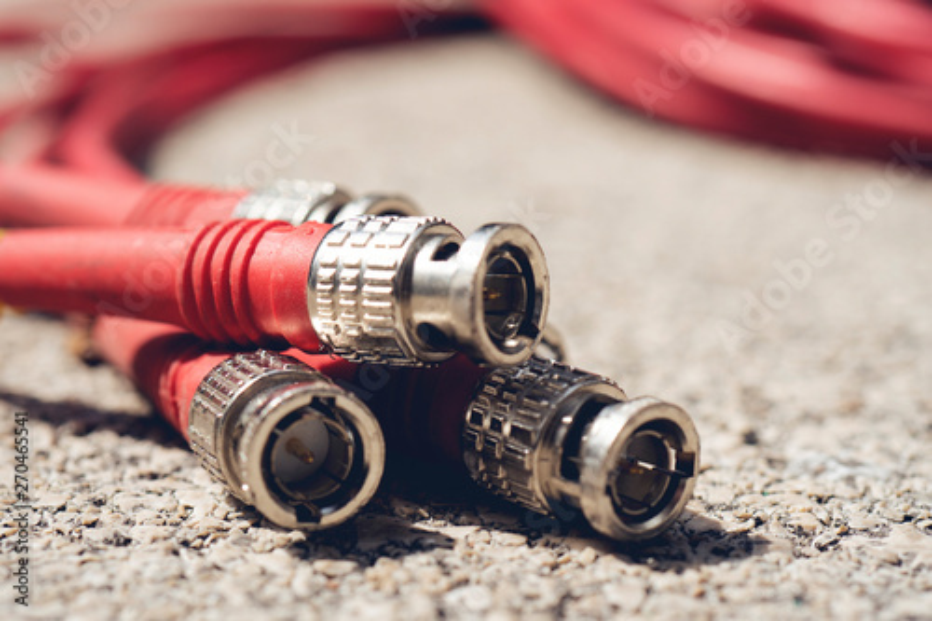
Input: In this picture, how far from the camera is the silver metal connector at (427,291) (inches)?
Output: 5.8 inches
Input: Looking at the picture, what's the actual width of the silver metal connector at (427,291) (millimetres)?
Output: 15 millimetres
